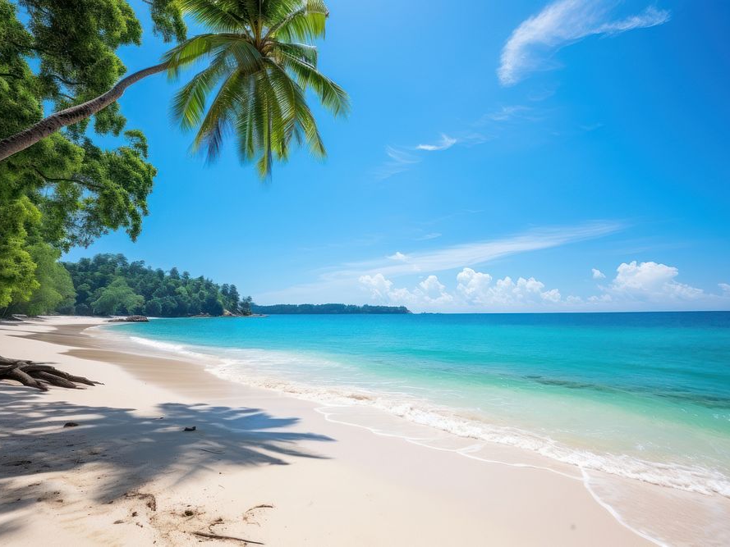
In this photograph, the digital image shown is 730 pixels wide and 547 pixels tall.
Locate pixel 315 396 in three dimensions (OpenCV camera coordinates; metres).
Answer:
(-1.34, 3.27, 8.84)

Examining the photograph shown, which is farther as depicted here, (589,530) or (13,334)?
(13,334)

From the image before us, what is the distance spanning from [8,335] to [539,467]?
29.7 metres

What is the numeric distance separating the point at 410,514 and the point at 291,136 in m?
10.4

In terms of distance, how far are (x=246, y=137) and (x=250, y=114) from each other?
0.76 metres

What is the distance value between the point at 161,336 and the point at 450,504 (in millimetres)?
41424

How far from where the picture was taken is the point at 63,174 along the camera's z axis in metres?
7.68

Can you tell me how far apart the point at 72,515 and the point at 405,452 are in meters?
3.80

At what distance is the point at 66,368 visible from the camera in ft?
32.7

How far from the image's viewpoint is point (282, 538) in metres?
2.32

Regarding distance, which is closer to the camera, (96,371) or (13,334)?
(96,371)

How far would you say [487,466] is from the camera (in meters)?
4.59

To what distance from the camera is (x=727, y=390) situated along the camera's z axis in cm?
1238

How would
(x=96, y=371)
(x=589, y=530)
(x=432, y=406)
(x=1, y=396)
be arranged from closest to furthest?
(x=589, y=530)
(x=1, y=396)
(x=432, y=406)
(x=96, y=371)

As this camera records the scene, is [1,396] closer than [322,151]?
Yes

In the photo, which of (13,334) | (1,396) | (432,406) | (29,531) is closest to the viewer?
(29,531)

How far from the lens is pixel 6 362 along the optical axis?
23.9ft

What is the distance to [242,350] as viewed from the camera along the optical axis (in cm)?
2369

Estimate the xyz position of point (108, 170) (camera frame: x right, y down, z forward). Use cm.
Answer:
(-766, -305, 969)

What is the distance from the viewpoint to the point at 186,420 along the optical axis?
5.50 meters

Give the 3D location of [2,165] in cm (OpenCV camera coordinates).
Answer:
(-777, -232, 688)

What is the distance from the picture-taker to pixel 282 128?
10.6 m

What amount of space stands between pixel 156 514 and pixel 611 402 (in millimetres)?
11806
